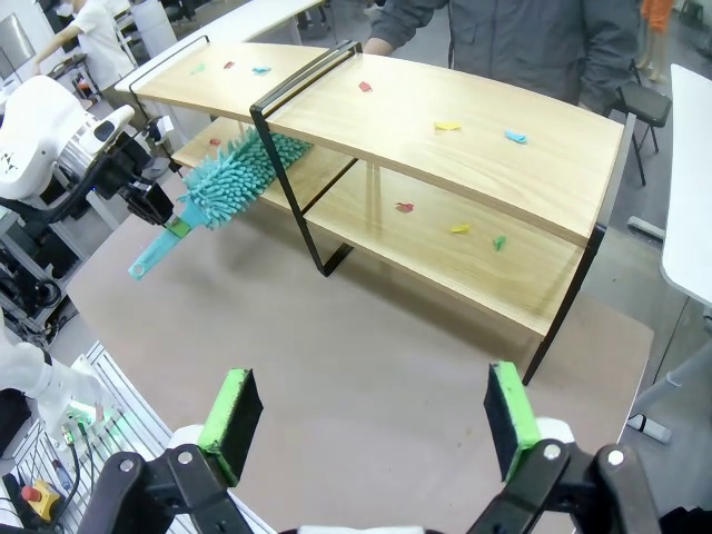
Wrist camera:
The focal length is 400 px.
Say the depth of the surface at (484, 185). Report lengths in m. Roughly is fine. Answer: 0.35 m
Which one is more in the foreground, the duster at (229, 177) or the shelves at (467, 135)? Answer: The shelves
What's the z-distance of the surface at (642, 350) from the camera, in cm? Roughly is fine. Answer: 54 cm
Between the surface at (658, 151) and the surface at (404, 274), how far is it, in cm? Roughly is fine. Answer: 202 cm
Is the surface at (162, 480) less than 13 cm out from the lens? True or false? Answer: True
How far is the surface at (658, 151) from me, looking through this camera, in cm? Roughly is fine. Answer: 173 cm
